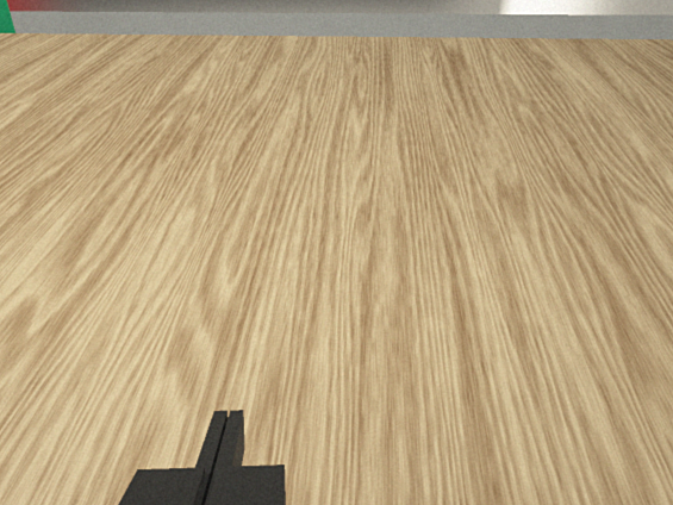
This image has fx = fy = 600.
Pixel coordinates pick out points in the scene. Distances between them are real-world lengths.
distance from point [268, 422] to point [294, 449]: 1.7cm
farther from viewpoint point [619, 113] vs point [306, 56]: point [306, 56]
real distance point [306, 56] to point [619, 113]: 33.0cm
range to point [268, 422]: 24.2cm
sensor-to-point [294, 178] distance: 42.4cm
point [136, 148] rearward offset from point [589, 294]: 14.8cm
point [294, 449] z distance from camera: 23.2cm
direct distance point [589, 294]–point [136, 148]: 34.1cm
